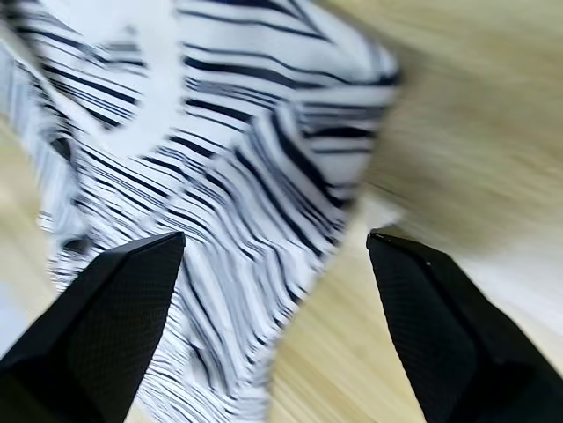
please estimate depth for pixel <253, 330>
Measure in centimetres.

Approx. 15.3 centimetres.

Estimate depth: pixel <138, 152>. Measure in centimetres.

Approx. 14.4 centimetres.

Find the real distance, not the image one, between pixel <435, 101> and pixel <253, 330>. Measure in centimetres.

Approx. 13.7 centimetres.

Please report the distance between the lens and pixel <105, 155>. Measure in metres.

Approx. 0.166 metres.

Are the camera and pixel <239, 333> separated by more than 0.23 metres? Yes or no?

No.

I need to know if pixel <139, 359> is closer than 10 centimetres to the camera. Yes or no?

Yes.

